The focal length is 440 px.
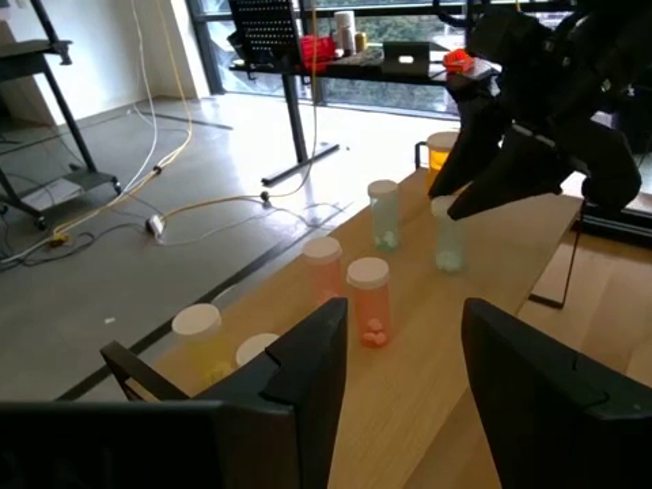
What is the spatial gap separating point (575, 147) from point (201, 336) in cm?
26.0

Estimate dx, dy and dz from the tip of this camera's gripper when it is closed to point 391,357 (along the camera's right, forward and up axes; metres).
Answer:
(0.027, 0.196, -0.059)

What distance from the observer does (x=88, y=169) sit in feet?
10.79

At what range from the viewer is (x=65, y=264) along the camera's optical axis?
2528 millimetres

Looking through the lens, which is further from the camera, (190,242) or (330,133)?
(330,133)

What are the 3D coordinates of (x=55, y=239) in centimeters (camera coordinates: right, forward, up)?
(-160.0, 274.0, 2.7)

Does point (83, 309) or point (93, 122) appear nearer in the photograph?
point (83, 309)

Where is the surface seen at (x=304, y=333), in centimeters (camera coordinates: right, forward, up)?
(-0.4, 8.6, -1.7)

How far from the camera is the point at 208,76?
4.92 metres

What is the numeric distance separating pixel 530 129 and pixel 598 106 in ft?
0.16

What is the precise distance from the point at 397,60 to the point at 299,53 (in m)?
0.61

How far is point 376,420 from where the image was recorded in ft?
0.86

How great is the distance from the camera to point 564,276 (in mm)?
571

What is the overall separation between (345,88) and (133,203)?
211.1cm

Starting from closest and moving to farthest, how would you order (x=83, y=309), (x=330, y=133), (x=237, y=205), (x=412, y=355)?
(x=412, y=355), (x=83, y=309), (x=237, y=205), (x=330, y=133)

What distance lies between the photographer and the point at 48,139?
170.51 inches

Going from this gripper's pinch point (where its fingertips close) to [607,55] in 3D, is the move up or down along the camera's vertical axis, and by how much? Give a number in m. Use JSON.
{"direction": "up", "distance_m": 0.153}

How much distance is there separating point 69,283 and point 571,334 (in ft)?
8.07

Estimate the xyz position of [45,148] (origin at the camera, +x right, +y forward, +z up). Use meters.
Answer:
(-2.464, 4.087, 0.845)

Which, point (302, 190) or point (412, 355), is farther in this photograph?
point (302, 190)

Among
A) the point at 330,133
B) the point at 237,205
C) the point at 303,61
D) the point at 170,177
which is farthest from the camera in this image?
the point at 330,133

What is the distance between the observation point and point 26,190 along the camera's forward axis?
3.21 m

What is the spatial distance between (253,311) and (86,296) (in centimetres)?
218.5

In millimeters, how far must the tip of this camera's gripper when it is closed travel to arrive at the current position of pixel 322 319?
25

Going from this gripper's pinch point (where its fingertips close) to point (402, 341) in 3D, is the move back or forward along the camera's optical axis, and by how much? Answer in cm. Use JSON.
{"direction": "forward", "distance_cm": 20.8}

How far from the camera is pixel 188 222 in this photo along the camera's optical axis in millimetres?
2788

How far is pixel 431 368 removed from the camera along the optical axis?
0.951 ft
